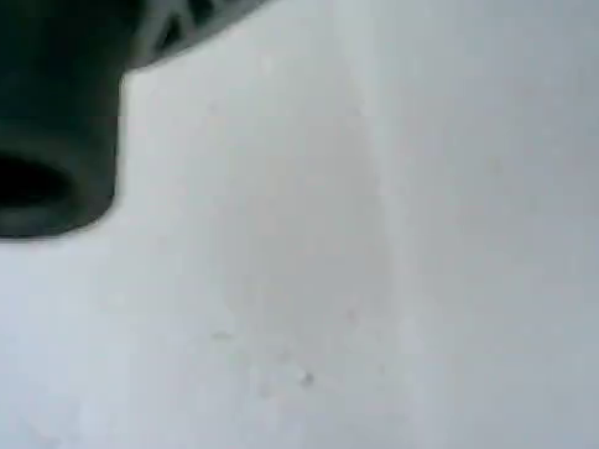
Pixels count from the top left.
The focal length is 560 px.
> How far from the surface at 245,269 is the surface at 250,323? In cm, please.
~2.6 cm
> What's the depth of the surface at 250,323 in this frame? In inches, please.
~10.3 in
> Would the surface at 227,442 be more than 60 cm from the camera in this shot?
no
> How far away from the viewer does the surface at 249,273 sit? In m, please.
~0.263 m
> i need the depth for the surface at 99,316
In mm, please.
~265 mm
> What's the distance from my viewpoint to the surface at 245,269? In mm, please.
~264 mm
